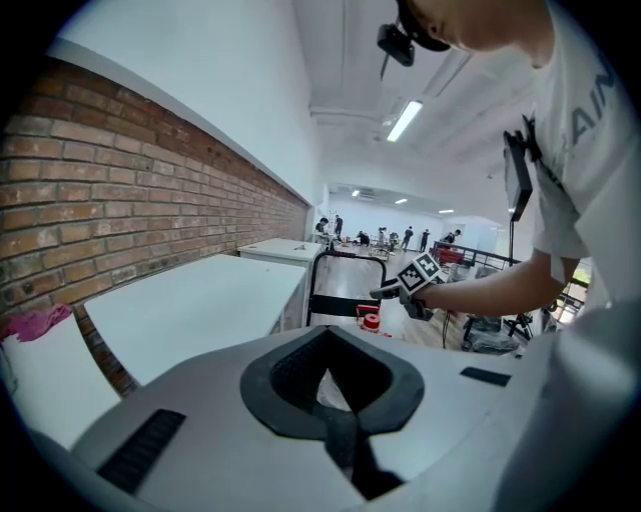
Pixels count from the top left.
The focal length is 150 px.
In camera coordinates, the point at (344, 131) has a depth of 279 centimetres.
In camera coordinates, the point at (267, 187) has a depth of 144 centimetres.
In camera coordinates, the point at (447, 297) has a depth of 27 centimetres.
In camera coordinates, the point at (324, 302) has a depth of 100 centimetres.
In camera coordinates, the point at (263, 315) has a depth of 39 centimetres.
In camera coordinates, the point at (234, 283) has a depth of 54 centimetres.
